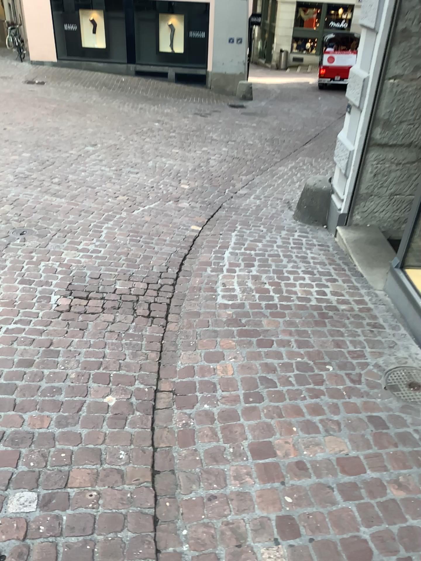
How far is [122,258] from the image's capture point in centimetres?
353

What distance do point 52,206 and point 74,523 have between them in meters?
3.36

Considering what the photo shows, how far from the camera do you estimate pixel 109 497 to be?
165 centimetres

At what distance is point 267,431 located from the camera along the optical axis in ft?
6.44

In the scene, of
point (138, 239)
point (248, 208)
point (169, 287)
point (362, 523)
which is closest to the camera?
point (362, 523)

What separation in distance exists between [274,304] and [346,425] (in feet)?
3.56

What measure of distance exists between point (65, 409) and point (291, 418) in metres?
0.98

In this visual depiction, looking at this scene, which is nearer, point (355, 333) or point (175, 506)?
point (175, 506)

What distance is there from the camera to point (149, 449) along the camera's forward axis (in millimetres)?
1868

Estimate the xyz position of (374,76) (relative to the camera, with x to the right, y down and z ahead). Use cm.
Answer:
(124, -148, 349)

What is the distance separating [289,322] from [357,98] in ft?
6.52

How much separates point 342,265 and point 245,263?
0.74 meters

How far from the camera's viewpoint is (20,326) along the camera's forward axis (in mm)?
2580

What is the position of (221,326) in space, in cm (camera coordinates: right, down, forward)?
(7, 31, 273)

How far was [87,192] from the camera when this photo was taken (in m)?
4.80

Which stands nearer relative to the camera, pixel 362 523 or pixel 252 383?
pixel 362 523

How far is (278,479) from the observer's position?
174cm

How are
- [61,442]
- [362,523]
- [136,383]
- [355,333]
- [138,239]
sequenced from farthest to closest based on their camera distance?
[138,239], [355,333], [136,383], [61,442], [362,523]

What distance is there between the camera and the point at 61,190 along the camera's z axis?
4.78 m

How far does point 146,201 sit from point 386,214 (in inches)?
90.9

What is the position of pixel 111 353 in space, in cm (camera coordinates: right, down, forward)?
(-51, 41, 244)

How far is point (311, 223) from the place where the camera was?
14.6ft
